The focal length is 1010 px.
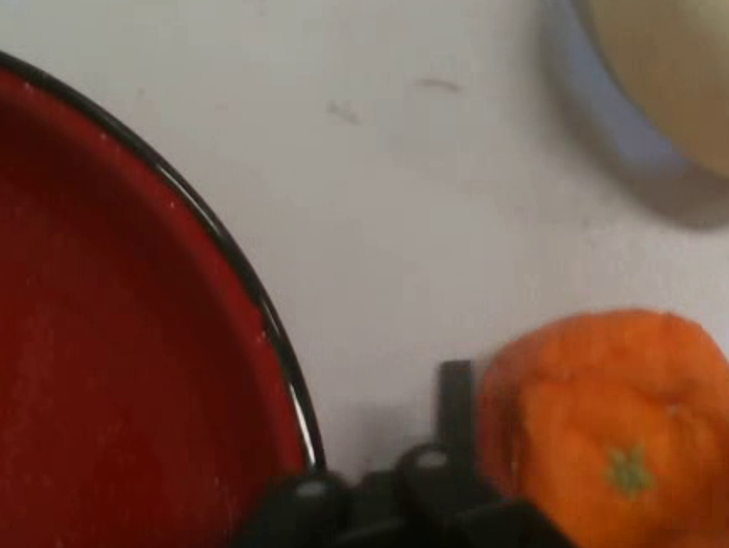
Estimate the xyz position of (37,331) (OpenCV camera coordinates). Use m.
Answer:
(-0.074, 0.013, 0.239)

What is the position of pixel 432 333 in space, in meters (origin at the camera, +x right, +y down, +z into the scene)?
(0.016, 0.014, 0.239)

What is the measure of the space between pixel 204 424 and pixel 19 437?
1.68 inches

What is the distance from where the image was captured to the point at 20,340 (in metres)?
0.240

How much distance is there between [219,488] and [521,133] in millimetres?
108

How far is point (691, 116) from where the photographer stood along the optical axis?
0.209 metres

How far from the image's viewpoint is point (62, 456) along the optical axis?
23.6 cm

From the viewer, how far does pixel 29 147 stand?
223 millimetres

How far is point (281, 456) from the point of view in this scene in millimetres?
203

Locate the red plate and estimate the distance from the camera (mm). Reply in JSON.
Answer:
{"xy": [42, 335], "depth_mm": 239}

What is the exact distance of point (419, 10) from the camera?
250mm

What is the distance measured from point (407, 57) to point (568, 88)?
0.040 metres

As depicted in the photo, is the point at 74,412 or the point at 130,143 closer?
the point at 130,143

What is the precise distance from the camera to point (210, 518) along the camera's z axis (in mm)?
230

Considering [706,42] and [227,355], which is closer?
[706,42]

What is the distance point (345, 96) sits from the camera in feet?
0.814

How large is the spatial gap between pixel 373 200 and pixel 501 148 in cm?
3.4

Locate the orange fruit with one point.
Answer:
(622, 444)

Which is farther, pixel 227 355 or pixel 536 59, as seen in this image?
pixel 536 59
